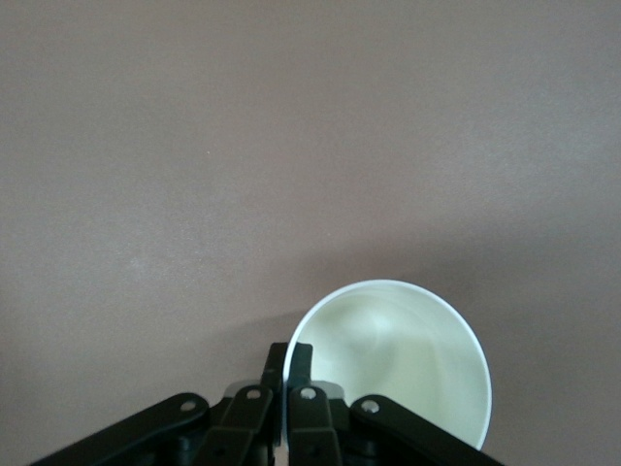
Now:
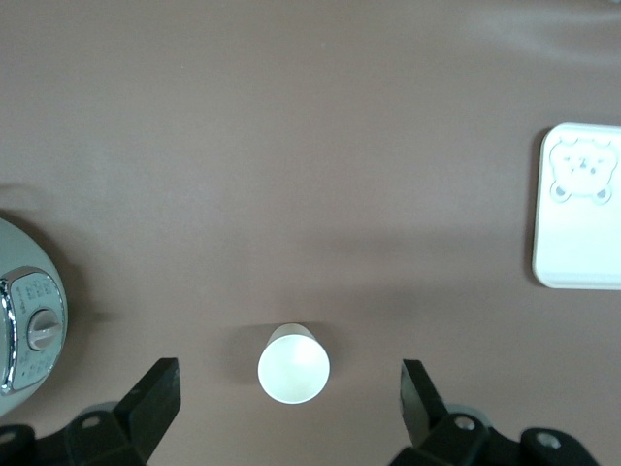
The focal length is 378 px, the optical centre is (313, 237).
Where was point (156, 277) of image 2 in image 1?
[43, 259]
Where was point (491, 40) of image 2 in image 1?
out of view
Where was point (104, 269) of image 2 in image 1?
out of view
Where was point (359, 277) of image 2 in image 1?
[446, 160]
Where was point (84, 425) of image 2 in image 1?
on the gripper
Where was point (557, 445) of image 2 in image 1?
on the gripper
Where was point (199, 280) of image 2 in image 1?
[127, 244]
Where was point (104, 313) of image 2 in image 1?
out of view
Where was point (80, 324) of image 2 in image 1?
out of view
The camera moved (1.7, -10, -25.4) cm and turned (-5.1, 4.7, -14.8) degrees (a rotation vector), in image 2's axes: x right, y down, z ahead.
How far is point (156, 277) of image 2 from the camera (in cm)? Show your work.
Match in image 1: (43, 259)
Lens distortion: small
Corrected for the turn = (43, 259) rotated by (5.1, -4.7, 14.8) degrees = (-1, 147)
Shift in x = -1 - 156 = -157 px
Pixels from centre = -1 - 313 = -314 px
Depth = (focal length * move right - pixels from centre * move ahead) / shift = (378 * 1.7 - (-314) * (-25.4)) / (-157) = (642.6 - 7975.6) / (-157) = -7333 / (-157) = 46.7 cm
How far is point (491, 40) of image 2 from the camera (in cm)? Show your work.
Match in image 1: out of view, so can't triangulate
Depth: about 49.3 cm
